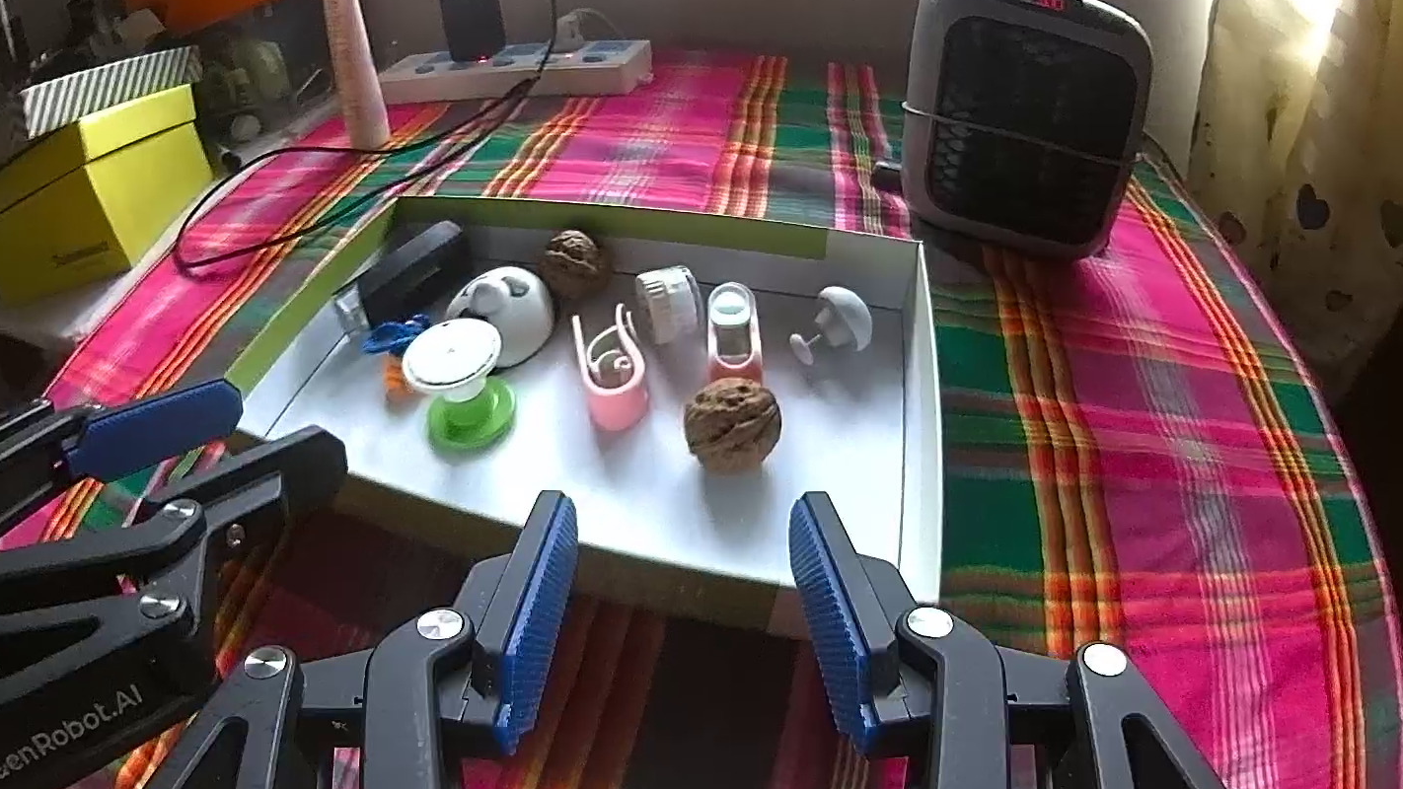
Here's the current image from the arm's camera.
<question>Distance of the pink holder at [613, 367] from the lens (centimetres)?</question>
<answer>Looks like 21.0 centimetres.</answer>
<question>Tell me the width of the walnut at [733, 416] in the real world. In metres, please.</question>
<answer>Best guess: 0.029 metres.</answer>
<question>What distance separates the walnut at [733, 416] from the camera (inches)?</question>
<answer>I'd estimate 6.9 inches.</answer>
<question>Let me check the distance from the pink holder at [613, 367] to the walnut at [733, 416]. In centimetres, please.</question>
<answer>Looks like 5.3 centimetres.</answer>
